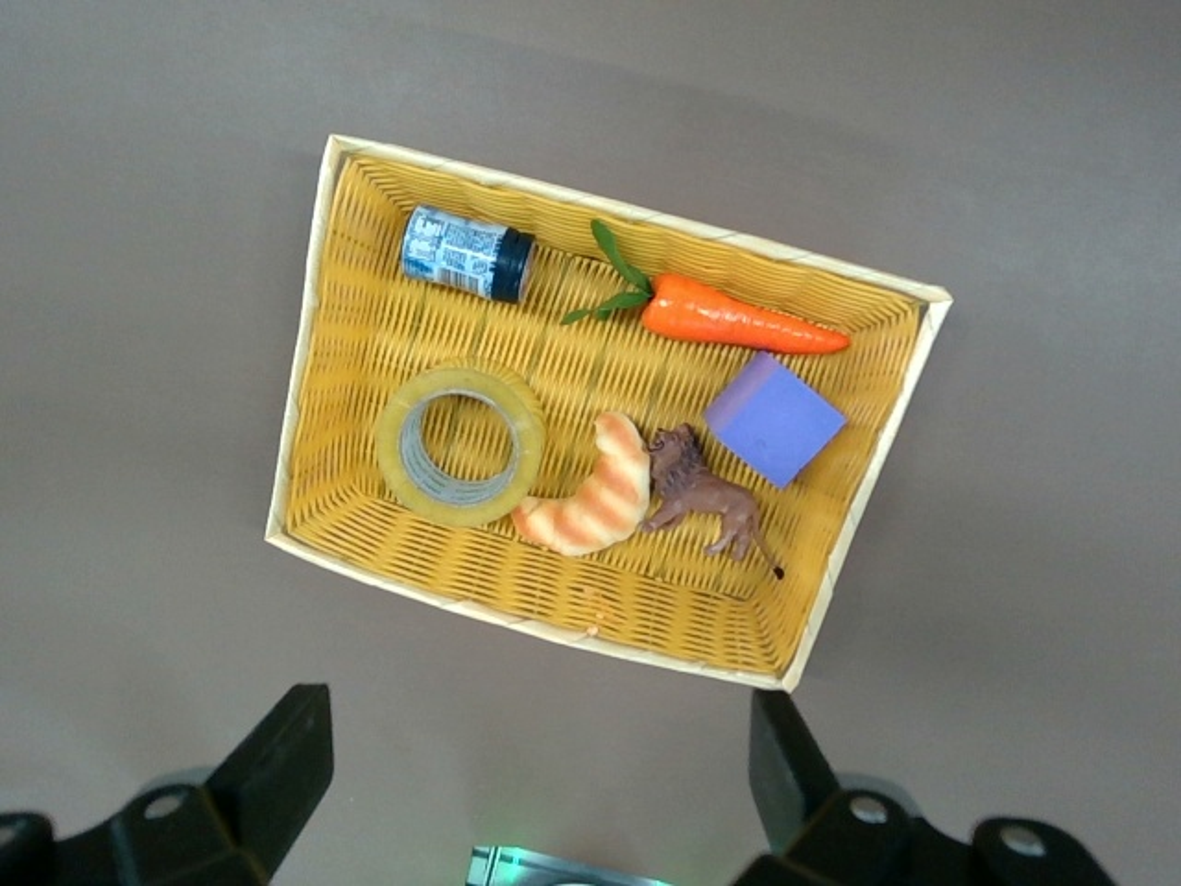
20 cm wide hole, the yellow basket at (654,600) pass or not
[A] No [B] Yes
[A] No
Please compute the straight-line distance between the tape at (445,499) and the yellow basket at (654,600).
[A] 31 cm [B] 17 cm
[B] 17 cm
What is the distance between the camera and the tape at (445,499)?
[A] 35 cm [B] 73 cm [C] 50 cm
[C] 50 cm
